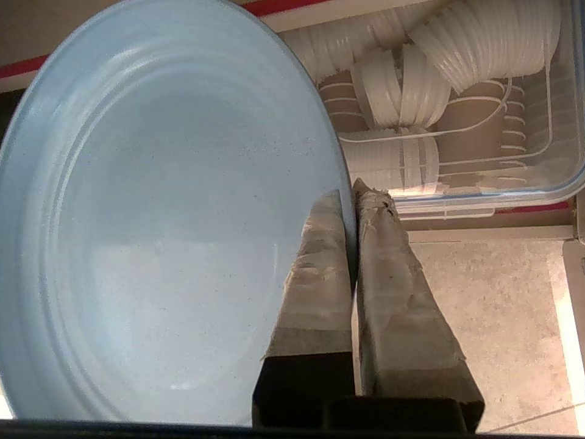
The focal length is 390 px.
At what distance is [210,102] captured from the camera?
0.567 ft

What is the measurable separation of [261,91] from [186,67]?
42 mm

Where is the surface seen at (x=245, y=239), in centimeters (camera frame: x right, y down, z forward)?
(-2.0, 0.9, 17.2)

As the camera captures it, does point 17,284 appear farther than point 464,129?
No

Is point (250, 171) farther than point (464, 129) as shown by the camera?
No

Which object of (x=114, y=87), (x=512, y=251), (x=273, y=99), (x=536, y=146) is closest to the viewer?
(x=273, y=99)

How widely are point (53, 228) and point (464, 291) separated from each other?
565mm

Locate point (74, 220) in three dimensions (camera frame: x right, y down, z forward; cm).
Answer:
(-11.4, 0.1, 21.1)

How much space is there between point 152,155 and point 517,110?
1.139 ft

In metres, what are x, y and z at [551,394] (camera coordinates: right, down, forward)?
(0.373, 0.252, 0.530)

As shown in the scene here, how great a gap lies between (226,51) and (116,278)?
4.85 inches

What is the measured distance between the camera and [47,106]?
19.5 cm

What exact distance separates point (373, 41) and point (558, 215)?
302 millimetres

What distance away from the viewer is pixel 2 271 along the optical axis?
208 mm

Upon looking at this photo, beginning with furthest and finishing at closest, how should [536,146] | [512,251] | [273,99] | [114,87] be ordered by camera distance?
[512,251] → [536,146] → [114,87] → [273,99]

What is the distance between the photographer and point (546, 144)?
0.320m

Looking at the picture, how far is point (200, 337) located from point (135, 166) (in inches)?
3.49

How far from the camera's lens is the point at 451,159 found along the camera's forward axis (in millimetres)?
361

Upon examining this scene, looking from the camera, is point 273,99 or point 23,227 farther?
point 23,227

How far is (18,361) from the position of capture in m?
0.202

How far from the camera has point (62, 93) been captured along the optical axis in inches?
7.58

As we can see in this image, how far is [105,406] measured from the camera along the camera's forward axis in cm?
19.2

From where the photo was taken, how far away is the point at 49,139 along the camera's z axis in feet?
0.666
